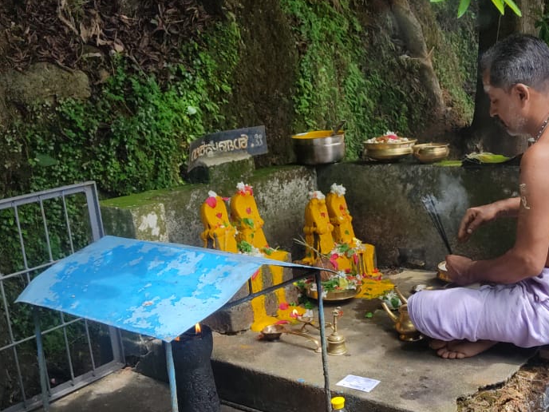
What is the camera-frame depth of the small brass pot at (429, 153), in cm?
628.5
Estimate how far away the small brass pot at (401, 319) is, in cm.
475.4
